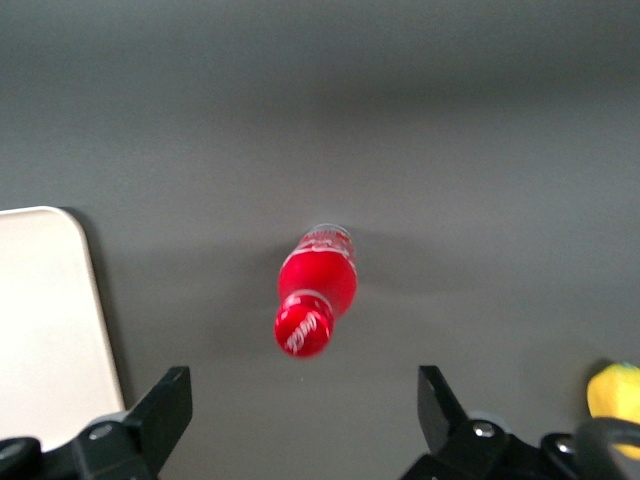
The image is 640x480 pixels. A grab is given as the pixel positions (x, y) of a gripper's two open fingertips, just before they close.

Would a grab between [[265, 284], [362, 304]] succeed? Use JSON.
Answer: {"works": true}

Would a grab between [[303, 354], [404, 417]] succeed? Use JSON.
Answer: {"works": false, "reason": "finger_hits_object"}

